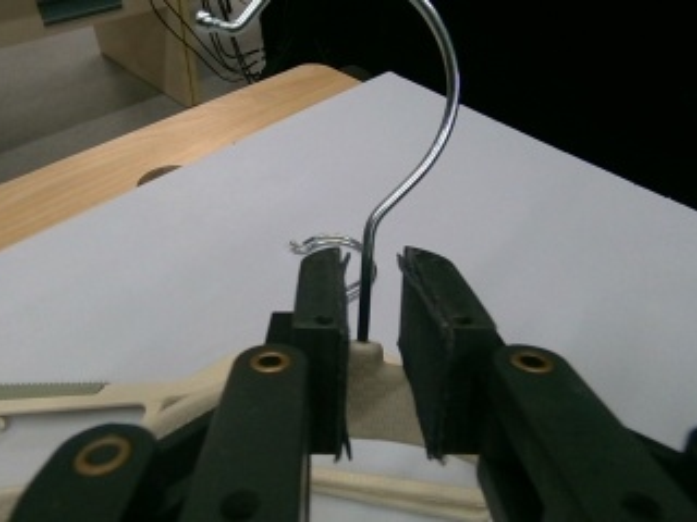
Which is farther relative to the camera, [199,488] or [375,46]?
[375,46]

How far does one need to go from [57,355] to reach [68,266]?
2.42 inches

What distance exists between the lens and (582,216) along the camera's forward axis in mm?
342

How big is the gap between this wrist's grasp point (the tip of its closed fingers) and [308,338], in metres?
0.038

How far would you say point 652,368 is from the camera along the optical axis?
0.840ft

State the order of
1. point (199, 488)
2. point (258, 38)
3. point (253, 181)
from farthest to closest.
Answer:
point (258, 38), point (253, 181), point (199, 488)

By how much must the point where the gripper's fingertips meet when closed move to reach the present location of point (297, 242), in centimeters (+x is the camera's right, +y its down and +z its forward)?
(-3.6, -1.9, 18.3)

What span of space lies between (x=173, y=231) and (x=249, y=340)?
0.097 m

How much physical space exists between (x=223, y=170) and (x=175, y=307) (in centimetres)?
12.7

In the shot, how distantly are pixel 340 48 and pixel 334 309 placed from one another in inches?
54.69

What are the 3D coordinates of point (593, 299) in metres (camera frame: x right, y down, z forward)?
(0.145, 0.023, 0.287)

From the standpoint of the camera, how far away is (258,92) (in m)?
0.465

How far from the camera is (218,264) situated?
27.8 cm

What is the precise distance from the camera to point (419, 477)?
8.06 inches

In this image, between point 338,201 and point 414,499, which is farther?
point 338,201

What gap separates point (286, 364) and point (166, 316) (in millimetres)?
197

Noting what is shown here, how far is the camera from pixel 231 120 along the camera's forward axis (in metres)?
0.425

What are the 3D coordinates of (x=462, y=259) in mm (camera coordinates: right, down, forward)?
(71, -1, 300)

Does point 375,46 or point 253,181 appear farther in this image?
point 375,46

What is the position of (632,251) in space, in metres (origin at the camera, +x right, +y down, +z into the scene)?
(0.187, -0.006, 0.320)

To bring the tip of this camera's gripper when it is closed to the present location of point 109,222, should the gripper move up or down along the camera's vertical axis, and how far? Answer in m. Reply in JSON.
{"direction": "up", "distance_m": 0.032}

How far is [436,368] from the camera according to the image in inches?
3.26

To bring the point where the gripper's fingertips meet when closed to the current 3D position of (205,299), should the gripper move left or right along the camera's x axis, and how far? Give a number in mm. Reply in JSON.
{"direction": "left", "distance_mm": 83}

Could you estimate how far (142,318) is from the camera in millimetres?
246

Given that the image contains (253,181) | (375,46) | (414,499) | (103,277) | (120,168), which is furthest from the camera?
(375,46)

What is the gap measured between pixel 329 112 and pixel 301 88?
85mm

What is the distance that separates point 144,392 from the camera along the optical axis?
0.705 ft
